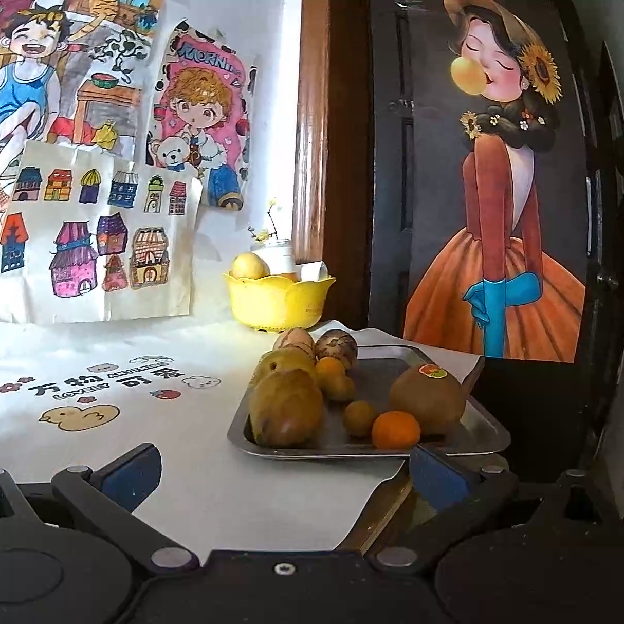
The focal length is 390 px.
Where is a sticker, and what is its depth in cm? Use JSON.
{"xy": [70, 418], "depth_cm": 28.3}
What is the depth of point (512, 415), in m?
1.009
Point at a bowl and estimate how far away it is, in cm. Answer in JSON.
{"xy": [270, 303], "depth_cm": 64.7}
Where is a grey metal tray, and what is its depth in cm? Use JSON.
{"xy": [479, 435], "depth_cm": 26.2}
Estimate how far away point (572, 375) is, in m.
0.963
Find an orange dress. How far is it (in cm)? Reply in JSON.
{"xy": [544, 328], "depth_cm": 93.8}
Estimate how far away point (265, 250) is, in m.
0.662
